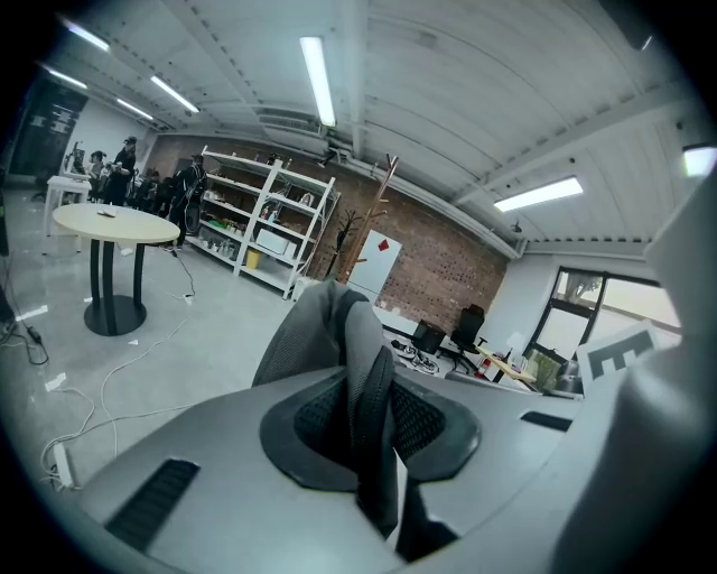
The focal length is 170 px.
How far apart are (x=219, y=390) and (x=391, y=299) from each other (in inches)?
108.84

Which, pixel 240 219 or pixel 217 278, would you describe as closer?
pixel 217 278

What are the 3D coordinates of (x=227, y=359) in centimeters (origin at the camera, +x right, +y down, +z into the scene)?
(-97.4, 53.2, 98.8)

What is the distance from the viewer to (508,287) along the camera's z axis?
9.416ft

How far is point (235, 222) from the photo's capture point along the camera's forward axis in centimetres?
248.4

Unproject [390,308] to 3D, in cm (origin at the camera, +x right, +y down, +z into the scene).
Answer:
(53.5, 42.0, 311.4)

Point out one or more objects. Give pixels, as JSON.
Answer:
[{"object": "padded grey shoulder strap", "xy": [361, 359]}]

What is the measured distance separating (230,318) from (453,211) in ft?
11.151

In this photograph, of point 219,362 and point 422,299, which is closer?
point 219,362

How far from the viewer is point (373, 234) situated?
7.642 feet

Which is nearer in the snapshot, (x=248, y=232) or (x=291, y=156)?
(x=248, y=232)

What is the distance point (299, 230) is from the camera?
2.340 metres

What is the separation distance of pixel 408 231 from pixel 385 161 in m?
1.298

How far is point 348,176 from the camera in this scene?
2.715m

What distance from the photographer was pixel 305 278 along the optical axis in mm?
2613

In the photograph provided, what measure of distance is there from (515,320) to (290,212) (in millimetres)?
4594

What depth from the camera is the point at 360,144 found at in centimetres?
213.5

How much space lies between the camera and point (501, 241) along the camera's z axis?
2.496 m
